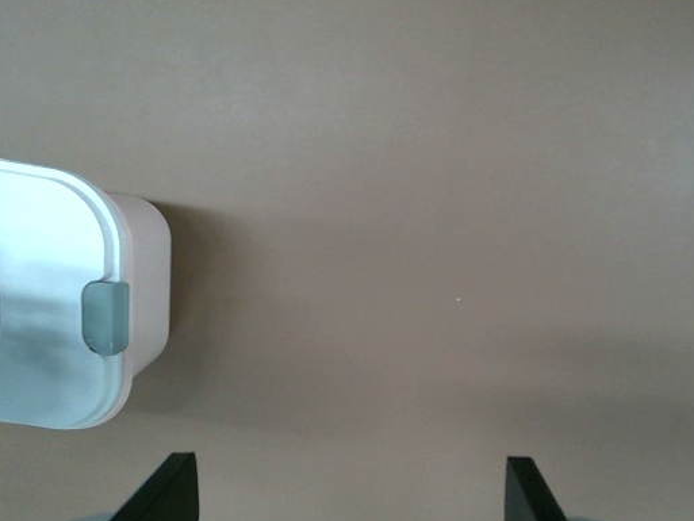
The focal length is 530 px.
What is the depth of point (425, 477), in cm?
62.8
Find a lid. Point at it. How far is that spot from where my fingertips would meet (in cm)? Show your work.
Where the fingertips would meet: pixel (357, 470), depth ≈ 16.4 cm
Lid: pixel (41, 284), depth ≈ 44.9 cm
Forward = object depth − fingertip depth = 44.9 − 16.4 = 28.5 cm
Right of the fingertips ≈ -29.2 cm
Down from the fingertips ≈ -5.5 cm
Total distance = √(forward² + right² + down²) = √(28.5² + (-29.2)² + (-5.5)²) = 41.2 cm
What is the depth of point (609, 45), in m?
0.537
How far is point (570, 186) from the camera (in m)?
0.563
